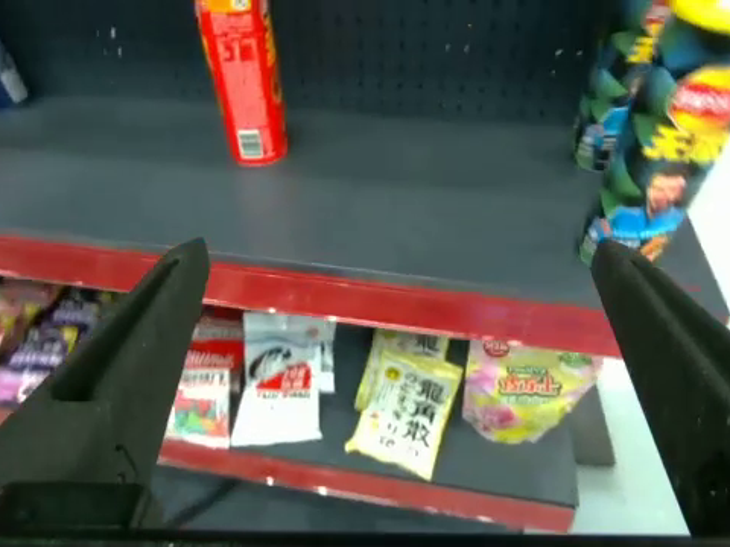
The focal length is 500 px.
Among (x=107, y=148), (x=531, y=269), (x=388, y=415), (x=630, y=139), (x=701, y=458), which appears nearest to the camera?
(x=701, y=458)

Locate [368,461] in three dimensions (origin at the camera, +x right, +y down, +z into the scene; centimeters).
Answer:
(0.5, 27.2, 72.9)

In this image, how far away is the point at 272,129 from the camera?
20.63 inches

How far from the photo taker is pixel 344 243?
455 millimetres

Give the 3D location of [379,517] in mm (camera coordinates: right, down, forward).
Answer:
(30, 506, 1043)

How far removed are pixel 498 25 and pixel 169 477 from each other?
42.72 inches

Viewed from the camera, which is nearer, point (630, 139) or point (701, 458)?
point (701, 458)

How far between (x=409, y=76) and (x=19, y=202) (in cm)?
44.7

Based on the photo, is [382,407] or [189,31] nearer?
[189,31]

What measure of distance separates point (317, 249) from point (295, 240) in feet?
0.077

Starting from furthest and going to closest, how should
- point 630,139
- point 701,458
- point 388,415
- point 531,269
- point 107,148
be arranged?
point 388,415, point 107,148, point 531,269, point 630,139, point 701,458

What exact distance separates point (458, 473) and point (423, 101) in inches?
19.92

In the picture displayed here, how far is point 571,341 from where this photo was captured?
413mm

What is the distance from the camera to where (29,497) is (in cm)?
6.1

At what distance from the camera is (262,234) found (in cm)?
46.4

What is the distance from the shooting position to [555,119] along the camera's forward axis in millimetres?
606

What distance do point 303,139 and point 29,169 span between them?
305 mm

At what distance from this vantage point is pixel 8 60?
63.9 cm

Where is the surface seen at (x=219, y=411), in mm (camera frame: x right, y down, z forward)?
(-221, 210, 764)

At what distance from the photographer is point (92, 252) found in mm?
455

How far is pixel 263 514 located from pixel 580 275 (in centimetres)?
89.3

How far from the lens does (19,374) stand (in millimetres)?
834

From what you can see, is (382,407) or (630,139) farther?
(382,407)
